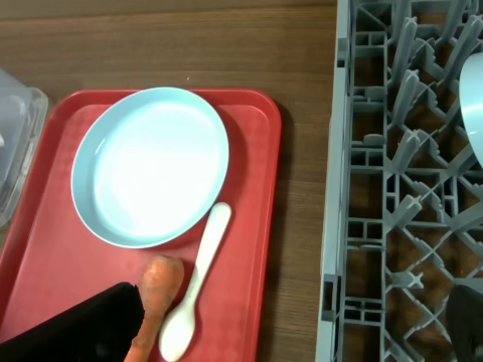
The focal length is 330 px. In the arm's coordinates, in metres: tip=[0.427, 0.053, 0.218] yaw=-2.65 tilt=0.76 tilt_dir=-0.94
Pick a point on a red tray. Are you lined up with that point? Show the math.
Red tray: pixel (58, 265)
Spot straight below the gripper: (315, 293)
Error right in the image ≈ -0.287 m
Error up in the image ≈ 0.022 m
Image right, in the arm's axes = (cos(yaw), sin(yaw)) = (cos(-2.65), sin(-2.65)) = (-0.882, -0.472)
Image up, in the arm's axes = (-sin(yaw), cos(yaw)) = (0.472, -0.882)
Move = error right × image right + error up × image up = -0.287 × (-0.882, -0.472) + 0.022 × (0.472, -0.882) = (0.264, 0.116) m
New position = tip + move = (0.427, 0.053) + (0.264, 0.116) = (0.691, 0.169) m
Length of the move = √(0.264² + 0.116²) = 0.288 m
Lined up (within 0.02 m)? 0.288 ≥ 0.02, so no
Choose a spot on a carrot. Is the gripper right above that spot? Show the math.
Carrot: pixel (161, 281)
Spot straight below the gripper: (315, 293)
Error right in the image ≈ -0.143 m
Error up in the image ≈ 0.008 m
Image right, in the arm's axes = (cos(yaw), sin(yaw)) = (cos(-2.65), sin(-2.65)) = (-0.882, -0.472)
Image up, in the arm's axes = (-sin(yaw), cos(yaw)) = (0.472, -0.882)
Move = error right × image right + error up × image up = -0.143 × (-0.882, -0.472) + 0.008 × (0.472, -0.882) = (0.130, 0.060) m
New position = tip + move = (0.427, 0.053) + (0.130, 0.060) = (0.557, 0.113) m
Length of the move = √(0.130² + 0.060²) = 0.143 m
Lined up (within 0.02 m)? 0.143 ≥ 0.02, so no
